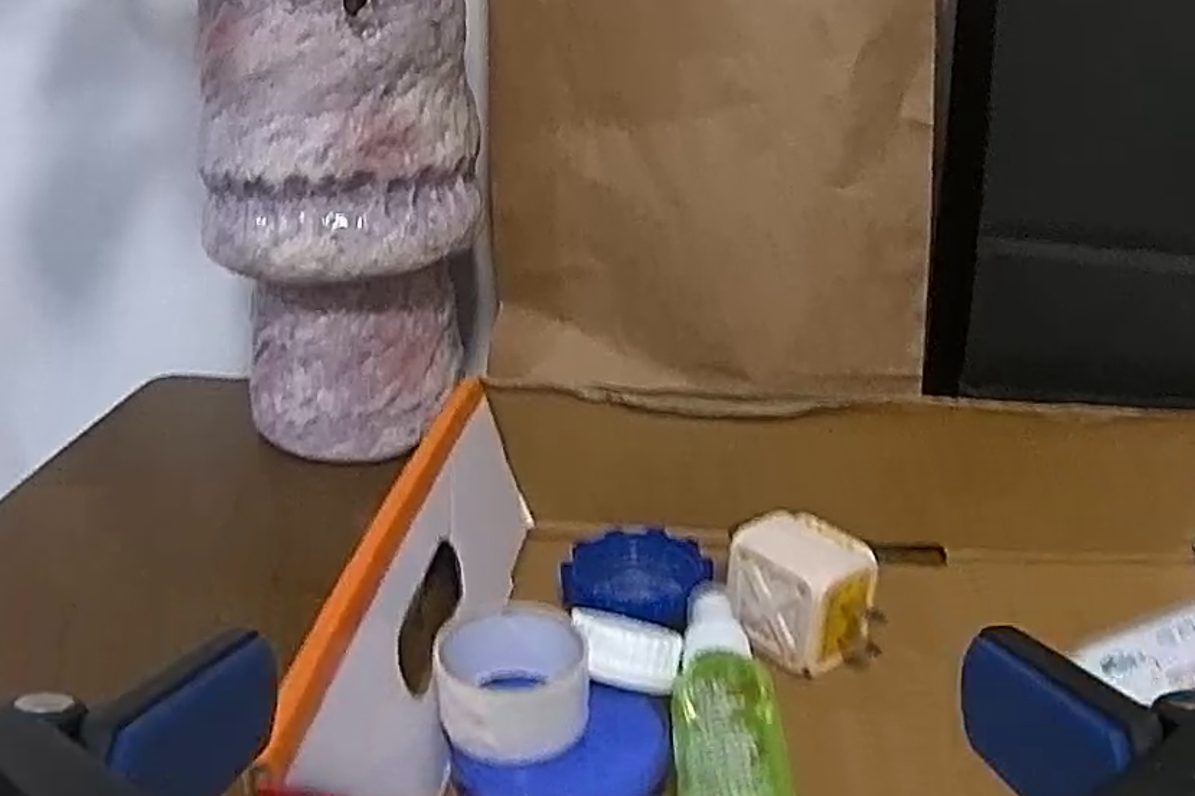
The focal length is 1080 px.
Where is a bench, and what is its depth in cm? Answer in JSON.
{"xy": [95, 564], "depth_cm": 41.2}
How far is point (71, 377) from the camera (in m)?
0.651
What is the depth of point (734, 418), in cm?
41.6
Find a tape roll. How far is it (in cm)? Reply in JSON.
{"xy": [513, 679], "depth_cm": 29.0}
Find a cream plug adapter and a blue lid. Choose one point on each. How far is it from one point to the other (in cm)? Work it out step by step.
Cream plug adapter: at (802, 593), depth ≈ 34.6 cm
Blue lid: at (585, 773), depth ≈ 29.1 cm
Offset in the image plane ≈ 8.1 cm
Depth offset = 34.6 − 29.1 = 5.5 cm
Total distance = √(offset in the image plane² + depth offset²) = √(8.1² + 5.5²) = 9.8 cm
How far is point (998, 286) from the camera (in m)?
0.421
